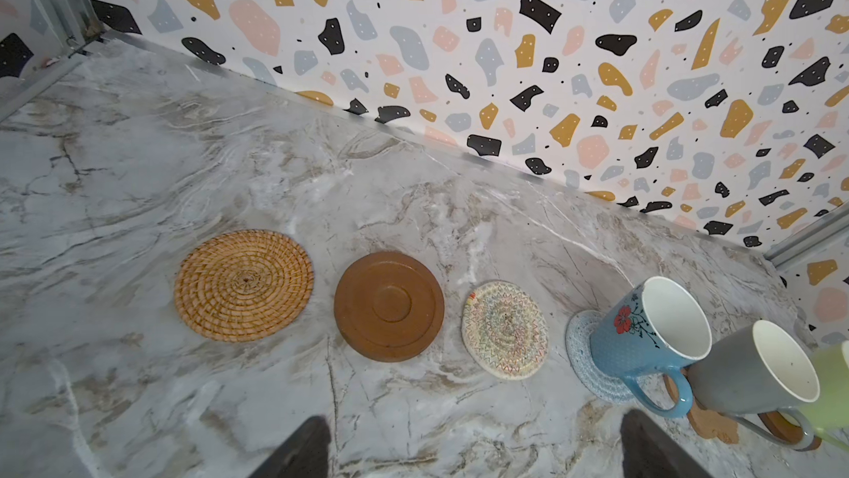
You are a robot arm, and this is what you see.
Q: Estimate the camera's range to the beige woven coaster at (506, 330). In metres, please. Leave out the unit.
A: 0.388
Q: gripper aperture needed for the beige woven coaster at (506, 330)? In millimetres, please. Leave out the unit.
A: 105
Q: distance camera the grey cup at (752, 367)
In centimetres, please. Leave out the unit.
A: 36.4
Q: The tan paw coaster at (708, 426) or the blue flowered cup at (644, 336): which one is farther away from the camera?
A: tan paw coaster
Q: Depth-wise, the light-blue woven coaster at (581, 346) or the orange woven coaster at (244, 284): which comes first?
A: orange woven coaster
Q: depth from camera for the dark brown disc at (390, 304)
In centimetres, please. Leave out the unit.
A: 35.4
